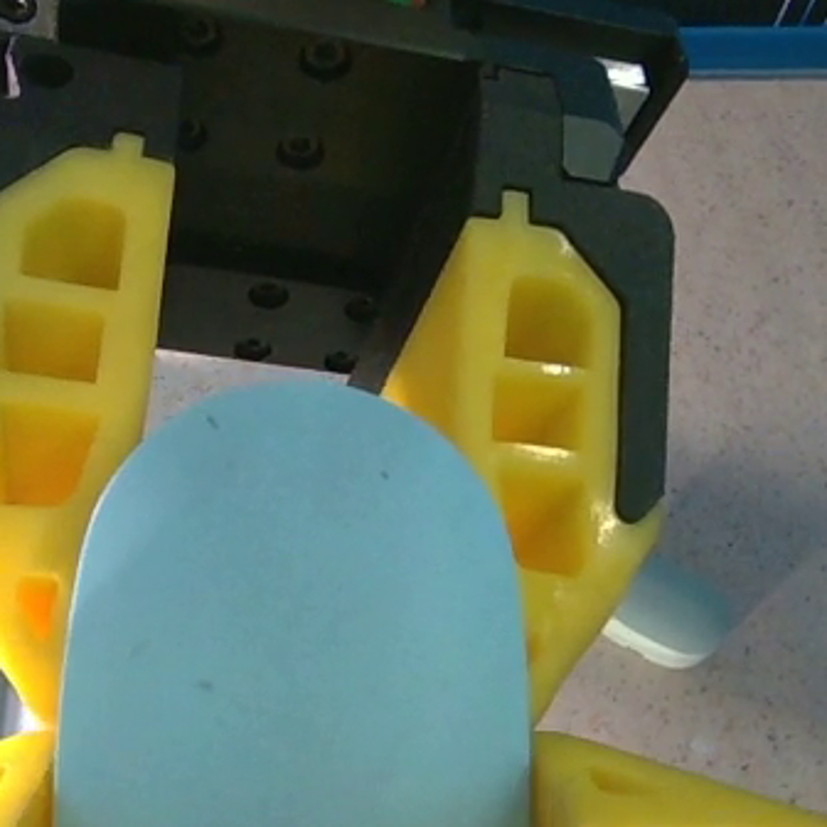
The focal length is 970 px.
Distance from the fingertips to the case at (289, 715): 2cm.
